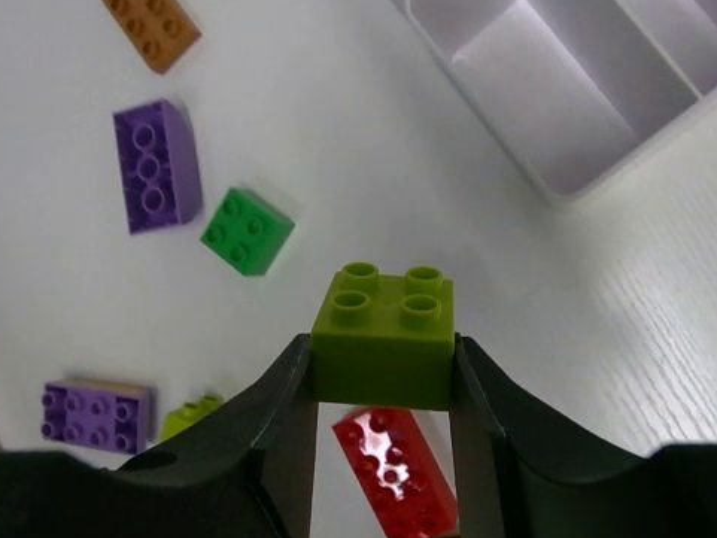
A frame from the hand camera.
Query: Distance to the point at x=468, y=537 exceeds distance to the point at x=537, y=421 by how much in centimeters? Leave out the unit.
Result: 2.2
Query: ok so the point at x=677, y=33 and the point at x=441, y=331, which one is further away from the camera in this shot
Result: point at x=677, y=33
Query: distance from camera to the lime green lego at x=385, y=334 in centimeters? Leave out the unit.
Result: 12.7
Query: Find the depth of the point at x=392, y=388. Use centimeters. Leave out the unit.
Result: 13.2
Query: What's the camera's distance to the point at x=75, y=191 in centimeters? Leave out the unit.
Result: 33.9
